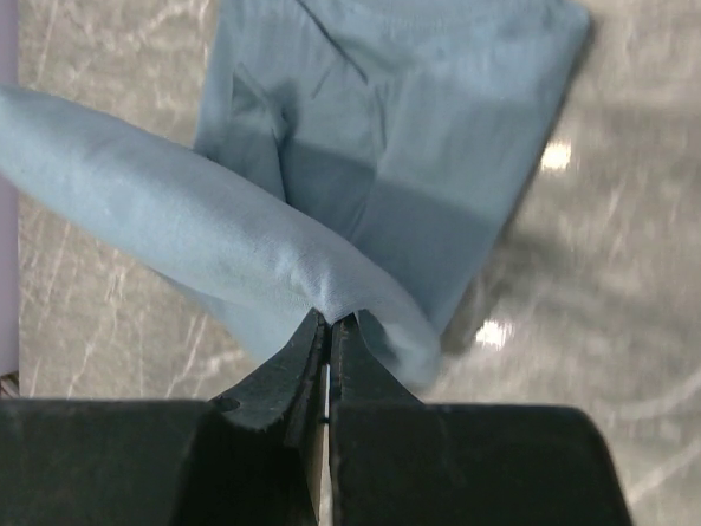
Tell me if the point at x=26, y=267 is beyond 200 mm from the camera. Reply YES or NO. YES.
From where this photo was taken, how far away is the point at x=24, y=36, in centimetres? 52.0 cm.
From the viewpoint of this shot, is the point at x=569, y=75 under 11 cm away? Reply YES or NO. NO.
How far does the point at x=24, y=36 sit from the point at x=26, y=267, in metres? 0.283 m.
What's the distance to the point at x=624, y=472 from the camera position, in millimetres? 240 mm.
